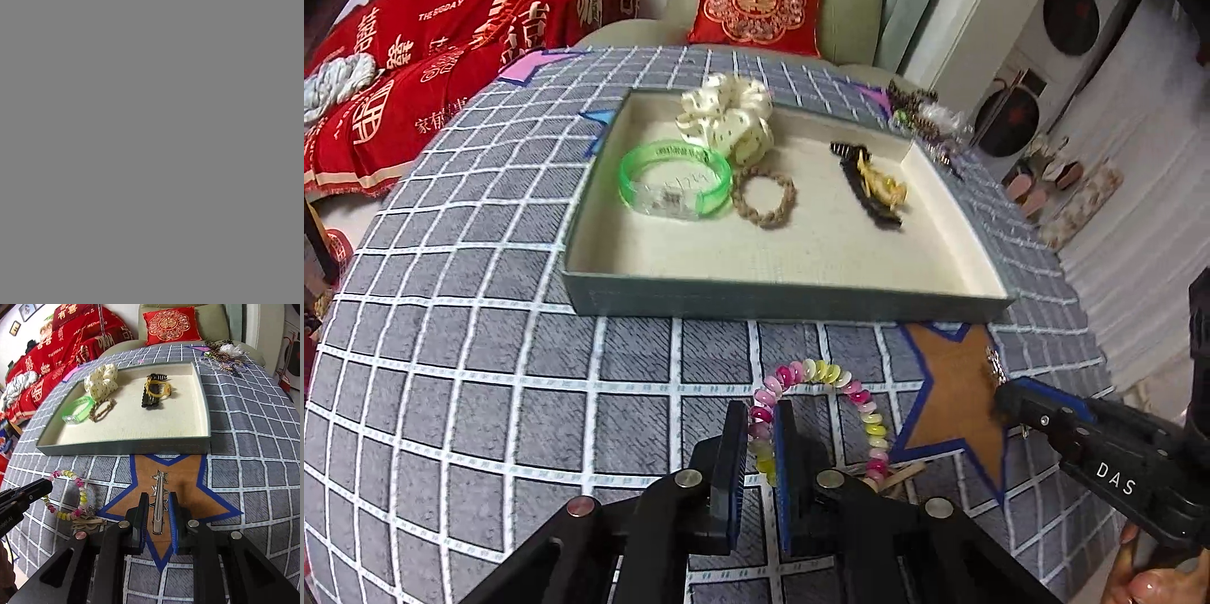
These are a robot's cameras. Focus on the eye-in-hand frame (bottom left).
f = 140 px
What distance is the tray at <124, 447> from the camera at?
~17.1 cm

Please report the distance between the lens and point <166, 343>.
~75.5 cm

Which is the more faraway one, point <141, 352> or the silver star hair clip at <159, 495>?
point <141, 352>

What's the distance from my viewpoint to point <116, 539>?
~6.4 cm

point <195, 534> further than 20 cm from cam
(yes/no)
no

